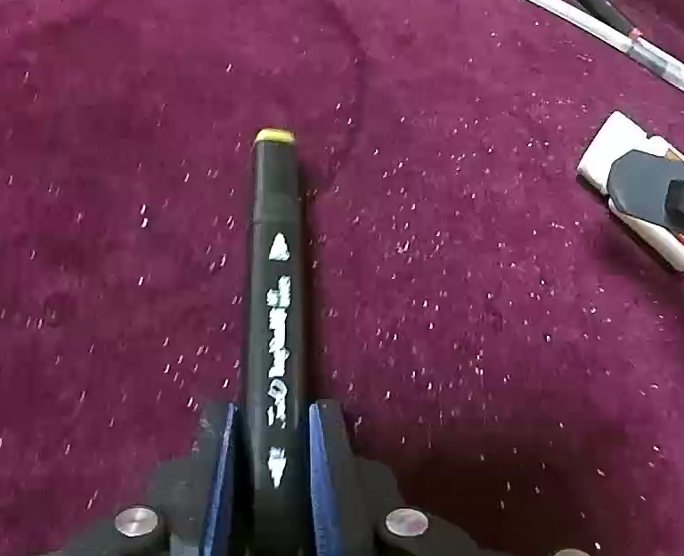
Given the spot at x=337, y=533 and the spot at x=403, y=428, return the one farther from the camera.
The spot at x=403, y=428
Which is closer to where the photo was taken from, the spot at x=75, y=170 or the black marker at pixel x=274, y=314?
The black marker at pixel x=274, y=314
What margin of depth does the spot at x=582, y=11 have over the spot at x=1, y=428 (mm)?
Approximately 171mm
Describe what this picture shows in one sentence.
A black marker with a yellow end lies between the jaws of a gripper over a speckled dark purplish-red cloth, with a white and grey object and part of a cable at the right.
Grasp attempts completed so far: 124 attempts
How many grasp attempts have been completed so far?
124 attempts
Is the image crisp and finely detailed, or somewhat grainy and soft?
Somewhat grainy and soft
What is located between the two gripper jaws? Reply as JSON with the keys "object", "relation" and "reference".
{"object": "black marker", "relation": "between", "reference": "gripper jaws"}
